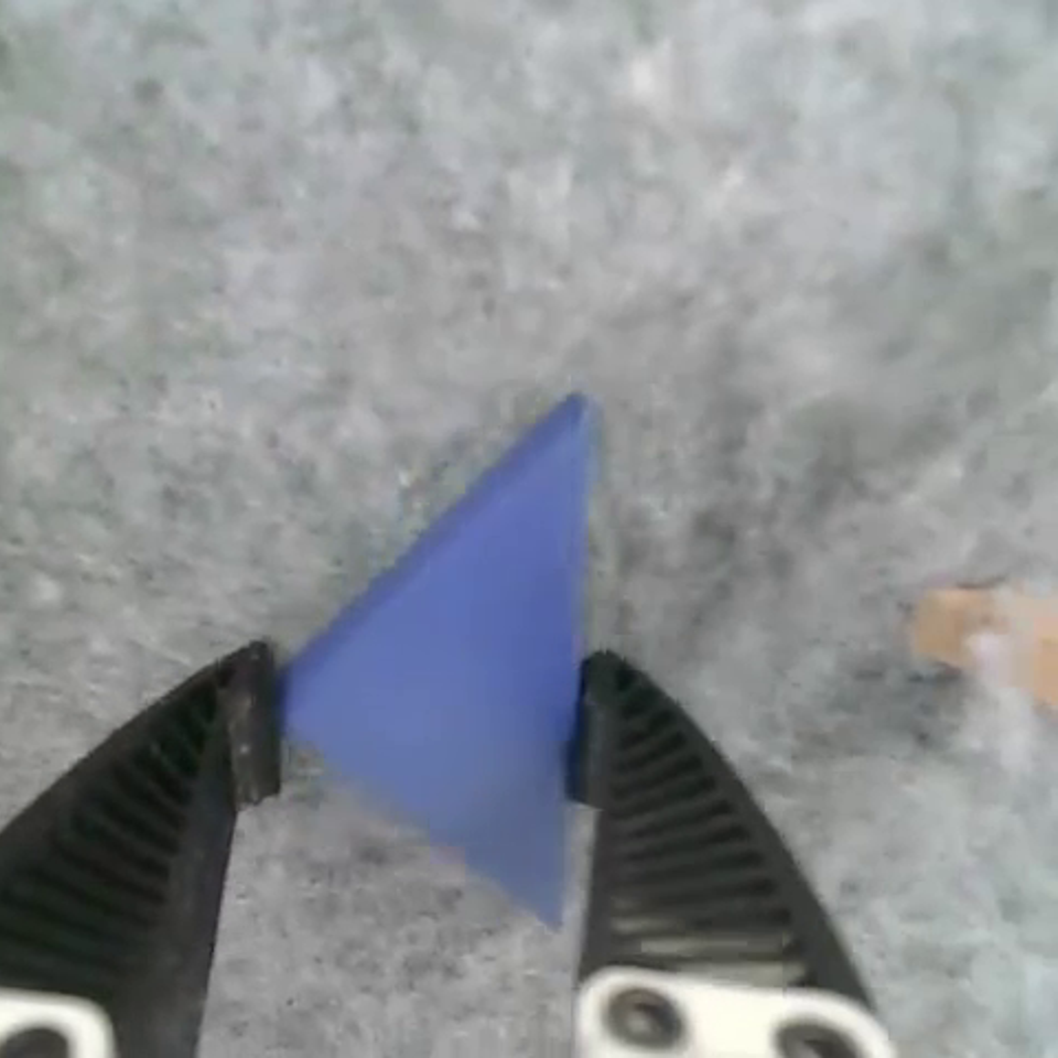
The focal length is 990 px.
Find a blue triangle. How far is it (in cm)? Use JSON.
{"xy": [435, 695], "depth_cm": 11.6}
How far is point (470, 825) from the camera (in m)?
0.123
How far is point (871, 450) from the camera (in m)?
0.107
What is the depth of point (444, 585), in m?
0.109
